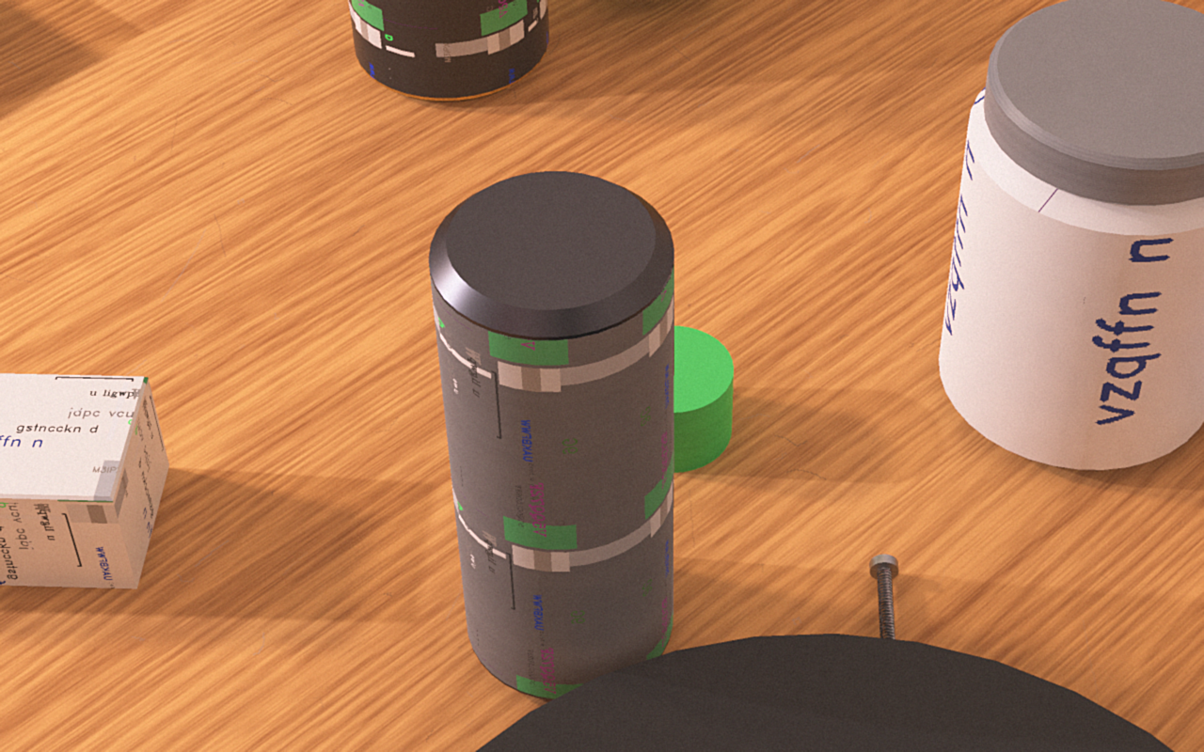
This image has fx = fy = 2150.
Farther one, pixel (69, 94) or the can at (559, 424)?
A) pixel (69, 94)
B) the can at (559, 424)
A) pixel (69, 94)
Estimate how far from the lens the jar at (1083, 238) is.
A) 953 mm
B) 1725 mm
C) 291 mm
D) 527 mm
D) 527 mm
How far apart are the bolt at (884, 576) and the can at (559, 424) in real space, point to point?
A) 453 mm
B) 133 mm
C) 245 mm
B) 133 mm
